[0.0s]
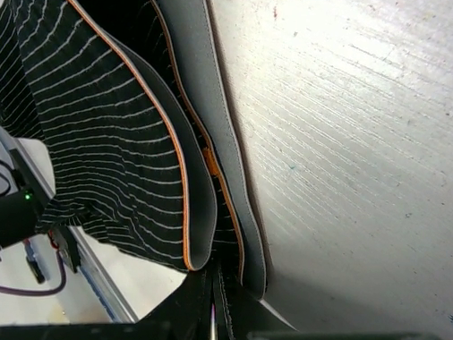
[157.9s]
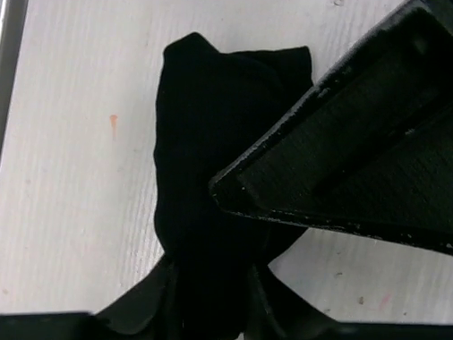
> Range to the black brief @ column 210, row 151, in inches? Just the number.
4.8
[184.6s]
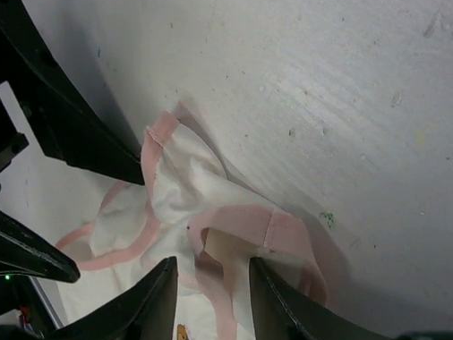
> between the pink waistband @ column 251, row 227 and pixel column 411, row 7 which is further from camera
pink waistband @ column 251, row 227
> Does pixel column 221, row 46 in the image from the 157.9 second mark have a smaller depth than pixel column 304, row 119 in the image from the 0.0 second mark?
nope
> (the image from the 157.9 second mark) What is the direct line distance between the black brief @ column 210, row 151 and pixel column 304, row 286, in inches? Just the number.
3.3
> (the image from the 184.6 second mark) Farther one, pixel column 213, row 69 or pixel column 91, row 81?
pixel column 91, row 81
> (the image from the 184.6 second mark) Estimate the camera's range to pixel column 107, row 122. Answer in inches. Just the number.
8.5
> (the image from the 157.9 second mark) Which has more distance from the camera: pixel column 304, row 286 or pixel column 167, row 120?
pixel column 304, row 286
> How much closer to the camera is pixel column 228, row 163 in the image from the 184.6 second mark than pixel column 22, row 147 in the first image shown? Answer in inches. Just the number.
12.3
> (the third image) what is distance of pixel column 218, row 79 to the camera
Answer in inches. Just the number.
5.7
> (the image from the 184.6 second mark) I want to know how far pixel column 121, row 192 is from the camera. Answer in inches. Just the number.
8.6
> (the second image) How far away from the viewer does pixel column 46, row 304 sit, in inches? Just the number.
6.7
